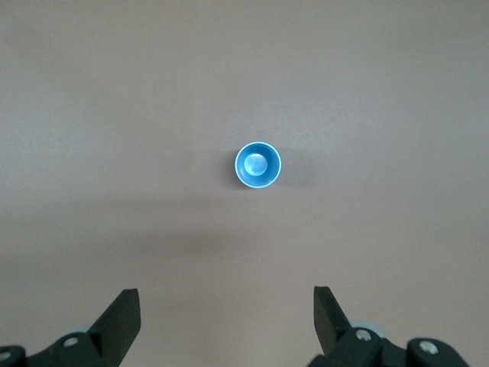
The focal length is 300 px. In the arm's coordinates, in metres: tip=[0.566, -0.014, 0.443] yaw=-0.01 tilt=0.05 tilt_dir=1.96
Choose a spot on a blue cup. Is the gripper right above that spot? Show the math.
Blue cup: at (257, 164)
Going straight down, the gripper lands at: (243, 199)
Offset right in the picture ≈ 0.028 m
Offset up in the picture ≈ 0.072 m
Picture right, in the arm's axes = (cos(yaw), sin(yaw)) = (cos(-0.01), sin(-0.01)) = (1.000, -0.010)
Picture up, in the arm's axes = (-sin(yaw), cos(yaw)) = (0.010, 1.000)
Move = offset right × picture right + offset up × picture up = 0.028 × (1.000, -0.010) + 0.072 × (0.010, 1.000) = (0.029, 0.072) m
Goal = tip + move = (0.566, -0.014) + (0.029, 0.072) = (0.595, 0.058) m
Distance to move = √(0.029² + 0.072²) = 0.078 m
Lined up (within 0.02 m)? 0.078 ≥ 0.02, so no
